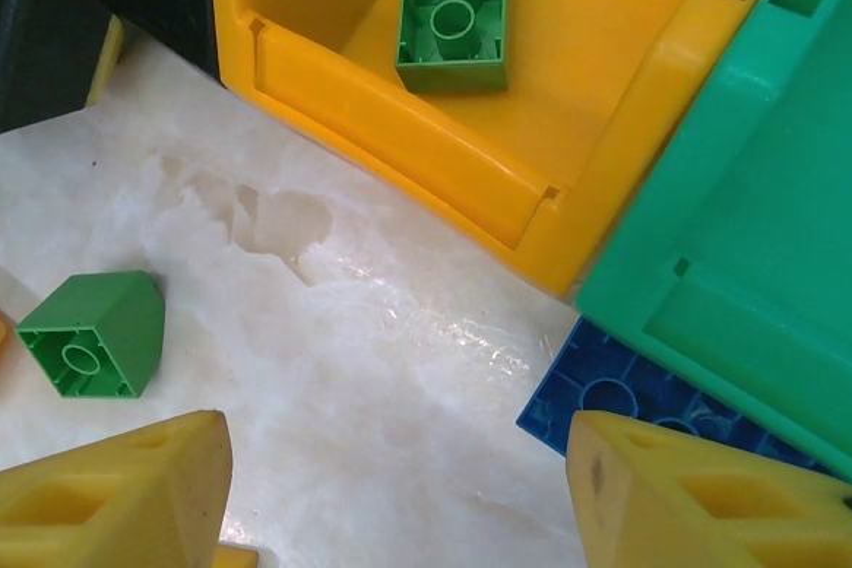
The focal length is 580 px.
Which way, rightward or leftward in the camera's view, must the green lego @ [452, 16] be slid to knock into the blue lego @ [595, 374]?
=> rightward
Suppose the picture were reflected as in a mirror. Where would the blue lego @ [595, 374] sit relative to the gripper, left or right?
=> left
